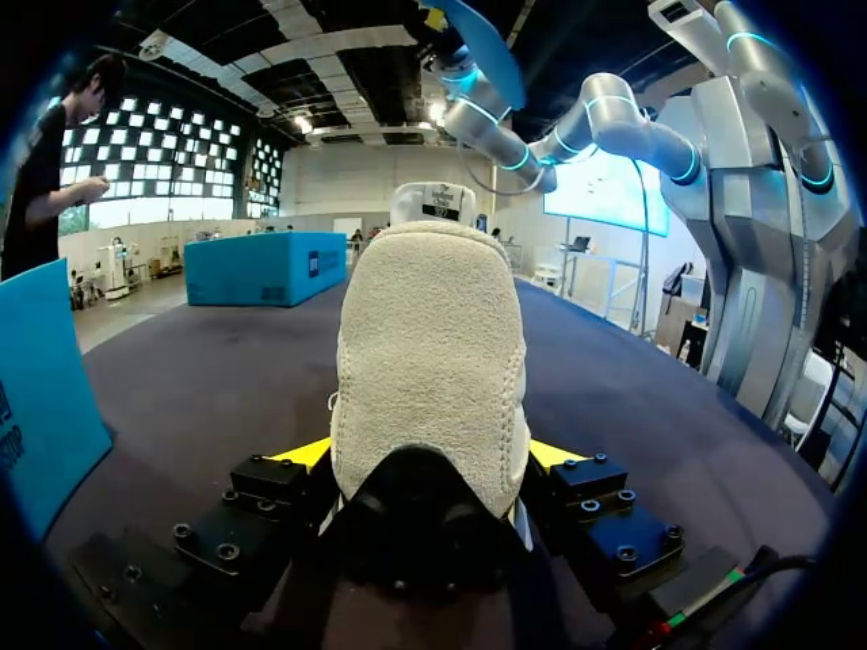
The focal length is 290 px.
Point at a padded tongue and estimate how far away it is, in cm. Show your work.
Pixel: (431, 348)
Opposite edges: (337, 358), (523, 373)
Span in the image = √((523 − 337)² + (373 − 358)²) = 187 px
Real span ≈ 5.8 cm
Depth = focal length × real span / span in the image = 290 × 5.8 / 187 = 9.0 cm
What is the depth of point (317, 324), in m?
0.399
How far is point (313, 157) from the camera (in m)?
6.167
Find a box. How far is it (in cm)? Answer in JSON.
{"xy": [278, 270], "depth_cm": 46.0}
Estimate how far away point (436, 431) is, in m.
0.078
